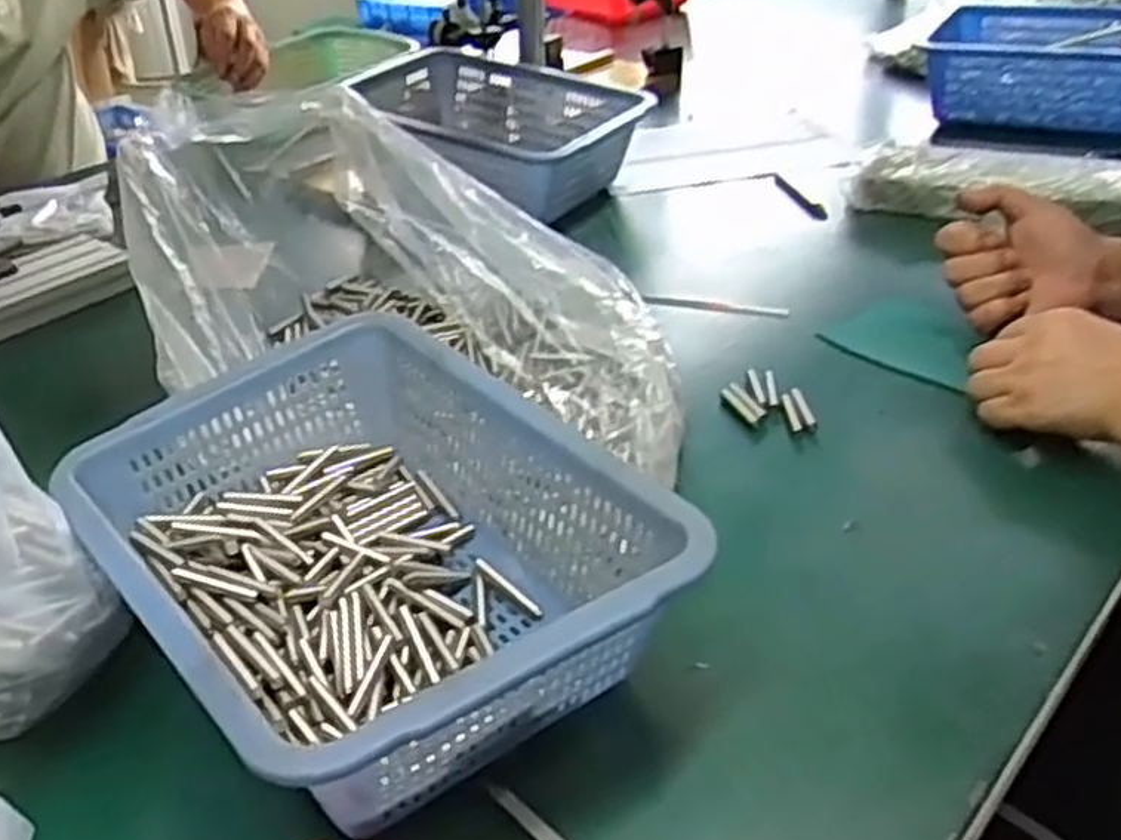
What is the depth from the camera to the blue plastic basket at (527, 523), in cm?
53.0
